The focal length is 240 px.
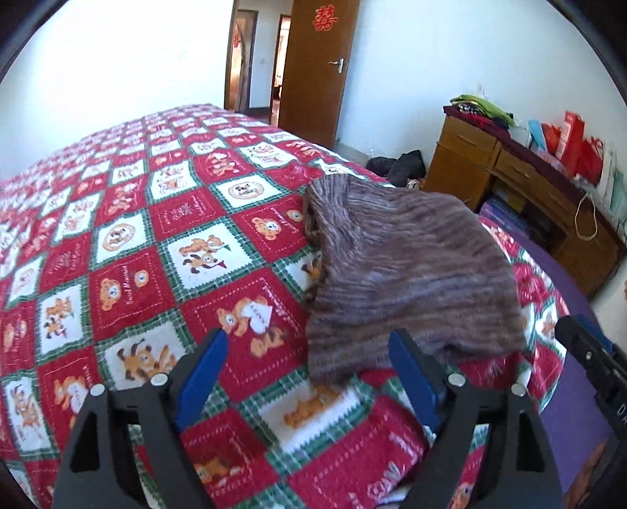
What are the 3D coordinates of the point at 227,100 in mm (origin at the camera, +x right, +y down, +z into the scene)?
(-807, -1692, 1911)

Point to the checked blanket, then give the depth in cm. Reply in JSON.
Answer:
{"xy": [157, 242], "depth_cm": 23.8}

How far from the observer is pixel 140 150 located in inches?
18.17

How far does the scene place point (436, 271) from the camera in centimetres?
19.5

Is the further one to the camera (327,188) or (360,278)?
(327,188)

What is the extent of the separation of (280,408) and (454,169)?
4.174 ft

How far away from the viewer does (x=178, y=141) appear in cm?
50.1

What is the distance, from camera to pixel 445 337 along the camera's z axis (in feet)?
0.50

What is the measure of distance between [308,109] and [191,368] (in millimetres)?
2724

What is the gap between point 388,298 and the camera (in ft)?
0.59

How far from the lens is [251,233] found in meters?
0.26

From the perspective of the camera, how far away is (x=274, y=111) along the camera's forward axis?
3543mm

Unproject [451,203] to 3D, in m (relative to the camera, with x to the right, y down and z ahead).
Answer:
(0.182, -0.081, 0.254)

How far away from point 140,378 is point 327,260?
180 millimetres

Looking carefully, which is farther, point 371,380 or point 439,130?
point 439,130

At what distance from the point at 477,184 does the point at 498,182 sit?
0.807ft

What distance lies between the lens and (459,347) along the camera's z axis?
0.15m

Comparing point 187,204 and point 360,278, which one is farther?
point 187,204
